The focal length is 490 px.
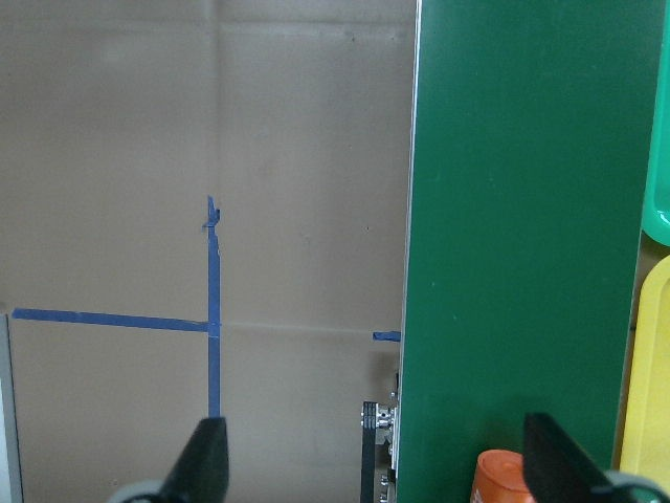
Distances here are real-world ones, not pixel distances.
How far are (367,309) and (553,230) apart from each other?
15.9 cm

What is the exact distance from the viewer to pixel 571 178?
309 mm

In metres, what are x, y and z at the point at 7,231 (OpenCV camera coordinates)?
(-0.287, -0.018, 0.422)

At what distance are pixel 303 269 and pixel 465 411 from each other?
0.166 metres

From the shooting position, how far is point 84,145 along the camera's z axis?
405 mm

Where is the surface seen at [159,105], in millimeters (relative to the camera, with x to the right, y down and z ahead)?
(-144, -118, 395)

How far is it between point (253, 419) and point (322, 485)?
86 mm

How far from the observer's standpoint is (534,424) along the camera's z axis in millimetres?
137

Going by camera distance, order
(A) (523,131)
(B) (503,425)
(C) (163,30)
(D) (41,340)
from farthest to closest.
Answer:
(D) (41,340)
(C) (163,30)
(B) (503,425)
(A) (523,131)

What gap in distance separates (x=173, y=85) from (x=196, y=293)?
17.2cm

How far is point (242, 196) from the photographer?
40.1 cm

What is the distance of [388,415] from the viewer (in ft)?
1.212

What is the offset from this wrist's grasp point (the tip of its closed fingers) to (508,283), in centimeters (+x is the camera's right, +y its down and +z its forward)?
(10.1, -3.7, 16.2)

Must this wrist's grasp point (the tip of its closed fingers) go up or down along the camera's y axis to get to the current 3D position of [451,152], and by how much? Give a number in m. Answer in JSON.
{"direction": "up", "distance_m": 0.121}

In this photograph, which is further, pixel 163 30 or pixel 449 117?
pixel 163 30

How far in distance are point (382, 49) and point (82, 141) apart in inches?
10.12

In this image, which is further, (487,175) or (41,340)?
(41,340)

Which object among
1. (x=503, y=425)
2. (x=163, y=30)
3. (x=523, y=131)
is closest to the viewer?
(x=523, y=131)

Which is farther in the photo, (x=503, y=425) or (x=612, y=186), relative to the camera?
(x=503, y=425)

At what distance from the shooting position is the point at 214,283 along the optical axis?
41.5cm

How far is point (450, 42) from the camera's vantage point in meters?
0.301

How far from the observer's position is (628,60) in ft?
0.967

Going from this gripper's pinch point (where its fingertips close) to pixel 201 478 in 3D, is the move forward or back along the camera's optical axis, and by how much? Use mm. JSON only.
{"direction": "back", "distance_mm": 41}

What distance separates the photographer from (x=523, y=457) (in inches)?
5.77

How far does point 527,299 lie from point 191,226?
0.879 ft

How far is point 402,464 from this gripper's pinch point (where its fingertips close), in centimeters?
21.1

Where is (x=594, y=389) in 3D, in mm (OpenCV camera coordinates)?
(174, 93, 328)
